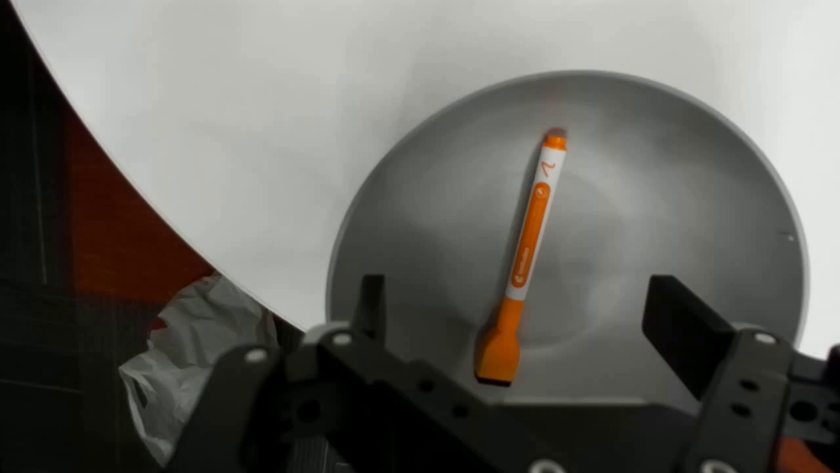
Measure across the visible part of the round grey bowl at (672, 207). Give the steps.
Actual size: about 16.7 cm
Opposite edges: (344, 226), (803, 248)
Apparent size = sqrt((803 - 344)^2 + (248 - 226)^2) = 460 px
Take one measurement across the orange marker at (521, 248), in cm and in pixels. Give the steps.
Actual size: about 11.6 cm
Opposite edges: (491, 383), (548, 133)
Apparent size = sqrt((548 - 491)^2 + (383 - 133)^2) = 256 px
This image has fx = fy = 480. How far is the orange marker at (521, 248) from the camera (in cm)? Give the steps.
Depth = focal length * actual size / apparent size = 480 * 11.6 / 256 = 21.8 cm
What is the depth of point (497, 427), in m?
0.08
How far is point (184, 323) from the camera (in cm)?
85.0
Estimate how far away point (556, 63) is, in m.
0.21
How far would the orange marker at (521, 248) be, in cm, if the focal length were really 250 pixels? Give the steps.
Depth = focal length * actual size / apparent size = 250 * 11.6 / 256 = 11.3 cm
